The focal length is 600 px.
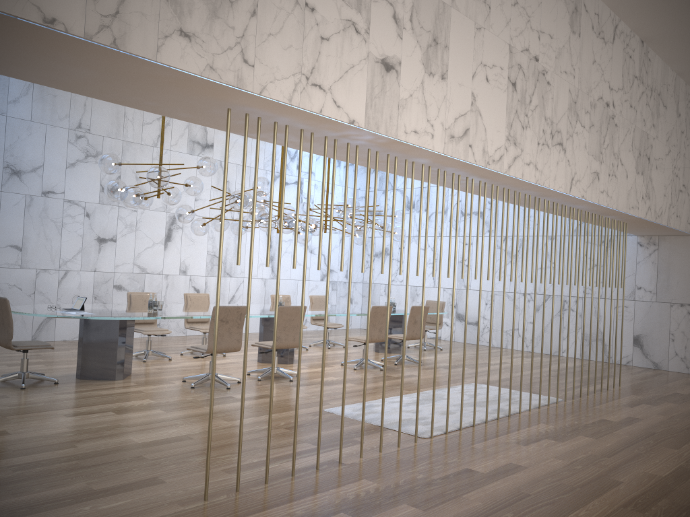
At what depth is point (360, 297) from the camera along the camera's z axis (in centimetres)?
1623

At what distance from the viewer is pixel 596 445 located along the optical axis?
18.1 feet

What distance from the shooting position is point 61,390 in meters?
6.60

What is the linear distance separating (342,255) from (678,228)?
7.82 m

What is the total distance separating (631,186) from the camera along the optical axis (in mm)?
8298

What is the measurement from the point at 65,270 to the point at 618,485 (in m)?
9.44

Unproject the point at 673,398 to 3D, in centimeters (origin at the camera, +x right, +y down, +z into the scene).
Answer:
(447, 191, 813)

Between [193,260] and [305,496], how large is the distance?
9191 mm

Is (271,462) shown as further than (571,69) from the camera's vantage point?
No

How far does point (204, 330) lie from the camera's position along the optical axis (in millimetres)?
9586

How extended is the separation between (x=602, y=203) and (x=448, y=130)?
3479 millimetres

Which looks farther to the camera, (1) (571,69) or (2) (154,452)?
(1) (571,69)

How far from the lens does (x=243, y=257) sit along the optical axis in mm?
13371

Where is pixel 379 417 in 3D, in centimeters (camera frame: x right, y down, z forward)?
(35, 162, 608)

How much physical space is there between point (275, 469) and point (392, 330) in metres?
7.14

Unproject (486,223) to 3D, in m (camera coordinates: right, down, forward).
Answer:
(3.26, -0.80, 13.75)

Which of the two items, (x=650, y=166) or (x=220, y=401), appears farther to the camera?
(x=650, y=166)

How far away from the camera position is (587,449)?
5.35 metres

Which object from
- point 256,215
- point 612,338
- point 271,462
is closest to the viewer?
point 271,462

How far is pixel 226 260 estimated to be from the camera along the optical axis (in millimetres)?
13044

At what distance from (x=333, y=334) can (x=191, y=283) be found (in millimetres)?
3736

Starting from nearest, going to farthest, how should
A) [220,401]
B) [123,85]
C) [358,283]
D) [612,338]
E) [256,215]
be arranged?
[123,85] → [220,401] → [256,215] → [612,338] → [358,283]

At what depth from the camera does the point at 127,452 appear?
4548mm
